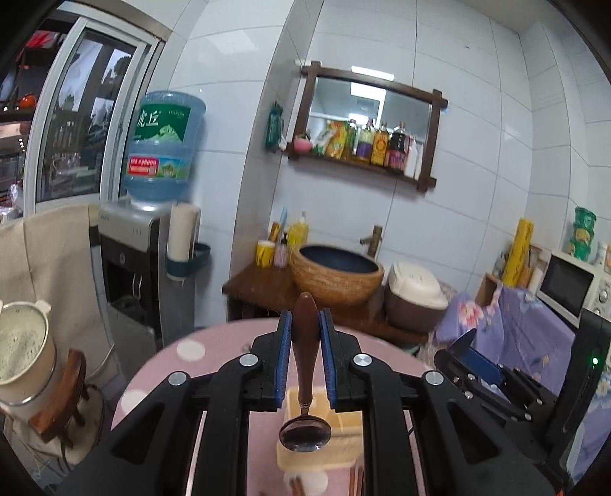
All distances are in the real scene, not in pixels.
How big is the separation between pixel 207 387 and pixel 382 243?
115.9 centimetres

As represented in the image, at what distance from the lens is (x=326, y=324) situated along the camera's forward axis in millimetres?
106

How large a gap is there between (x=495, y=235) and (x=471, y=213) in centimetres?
22.9

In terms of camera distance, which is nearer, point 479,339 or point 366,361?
point 366,361

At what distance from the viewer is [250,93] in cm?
68.5

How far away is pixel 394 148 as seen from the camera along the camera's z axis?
2.994ft

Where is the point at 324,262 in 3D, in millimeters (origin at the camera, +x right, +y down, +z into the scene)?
(80, 27, 1056)

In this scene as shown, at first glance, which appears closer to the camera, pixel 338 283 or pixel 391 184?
pixel 338 283

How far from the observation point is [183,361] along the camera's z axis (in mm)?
429

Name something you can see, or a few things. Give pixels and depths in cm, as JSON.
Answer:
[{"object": "cream utensil holder", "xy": [344, 446], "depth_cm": 23.3}, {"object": "spoon", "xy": [306, 366], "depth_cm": 12.0}]

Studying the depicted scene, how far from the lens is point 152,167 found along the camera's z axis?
1.904 feet

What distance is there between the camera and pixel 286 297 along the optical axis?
840 mm

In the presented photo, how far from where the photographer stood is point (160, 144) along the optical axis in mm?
565

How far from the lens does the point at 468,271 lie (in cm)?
109.4

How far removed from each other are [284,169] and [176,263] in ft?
2.38

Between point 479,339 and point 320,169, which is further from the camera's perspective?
point 320,169

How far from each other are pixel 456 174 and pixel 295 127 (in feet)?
2.82

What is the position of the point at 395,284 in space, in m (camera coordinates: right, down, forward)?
(0.301, 0.095, 0.744)
